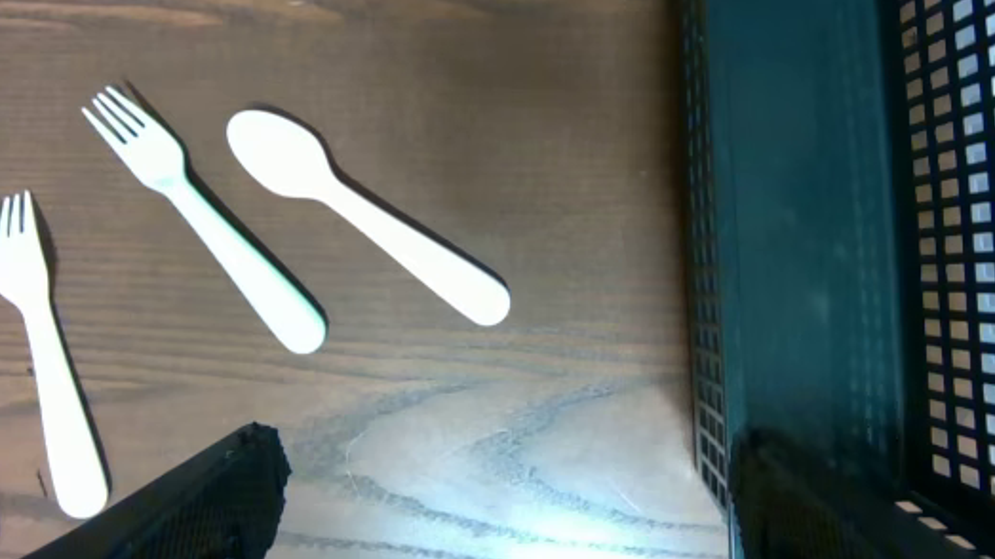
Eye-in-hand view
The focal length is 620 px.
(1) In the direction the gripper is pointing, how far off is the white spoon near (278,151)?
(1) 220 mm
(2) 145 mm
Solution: 1
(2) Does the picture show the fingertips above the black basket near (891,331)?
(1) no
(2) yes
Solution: 1
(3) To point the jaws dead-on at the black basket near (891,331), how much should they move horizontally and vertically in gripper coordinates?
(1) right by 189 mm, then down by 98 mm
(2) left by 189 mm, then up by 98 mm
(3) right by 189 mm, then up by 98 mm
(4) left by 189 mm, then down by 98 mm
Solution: 1
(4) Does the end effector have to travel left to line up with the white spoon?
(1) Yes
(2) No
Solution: 1
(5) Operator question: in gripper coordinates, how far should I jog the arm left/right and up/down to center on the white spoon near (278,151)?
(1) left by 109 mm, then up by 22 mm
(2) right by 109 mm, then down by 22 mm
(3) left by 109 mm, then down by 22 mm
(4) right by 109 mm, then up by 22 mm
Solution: 3
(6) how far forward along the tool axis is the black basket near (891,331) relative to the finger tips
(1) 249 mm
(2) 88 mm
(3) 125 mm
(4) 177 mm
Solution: 4
